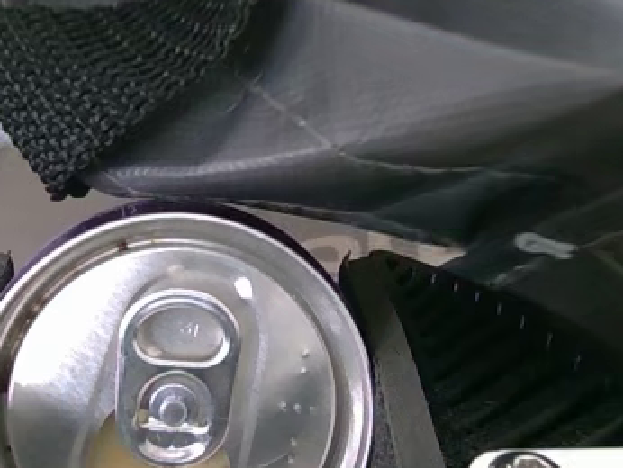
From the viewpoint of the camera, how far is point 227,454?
3.59 inches

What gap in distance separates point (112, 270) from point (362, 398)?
0.037 meters

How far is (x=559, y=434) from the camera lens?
0.261 feet

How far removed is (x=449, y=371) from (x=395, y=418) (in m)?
0.012

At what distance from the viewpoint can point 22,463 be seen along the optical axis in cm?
8.9

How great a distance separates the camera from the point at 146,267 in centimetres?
9.1

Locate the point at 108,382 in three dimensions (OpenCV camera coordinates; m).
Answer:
(-0.026, 0.019, 0.090)

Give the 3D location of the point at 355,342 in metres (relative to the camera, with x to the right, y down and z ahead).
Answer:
(0.005, 0.014, 0.094)

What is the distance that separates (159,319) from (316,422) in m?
0.025

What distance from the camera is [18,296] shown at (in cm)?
8.8

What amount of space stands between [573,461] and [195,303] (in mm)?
47

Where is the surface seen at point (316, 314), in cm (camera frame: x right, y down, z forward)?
(0.0, 1.1, 9.5)

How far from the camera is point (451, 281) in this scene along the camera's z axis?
0.108m

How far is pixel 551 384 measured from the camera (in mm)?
87

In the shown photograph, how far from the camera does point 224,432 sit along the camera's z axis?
0.090 meters

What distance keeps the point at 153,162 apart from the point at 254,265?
0.023 m

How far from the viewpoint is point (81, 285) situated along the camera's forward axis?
9.0cm

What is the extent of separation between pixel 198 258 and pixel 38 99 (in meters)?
0.033
